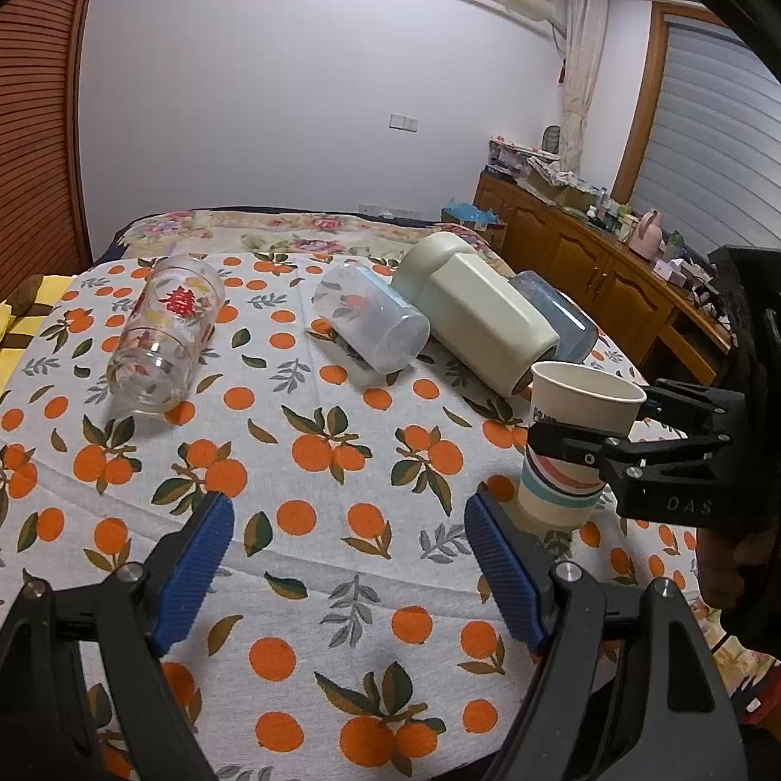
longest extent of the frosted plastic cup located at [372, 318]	9.3 cm
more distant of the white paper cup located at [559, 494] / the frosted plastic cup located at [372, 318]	the frosted plastic cup
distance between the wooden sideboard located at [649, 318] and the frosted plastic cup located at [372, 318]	143.7 cm
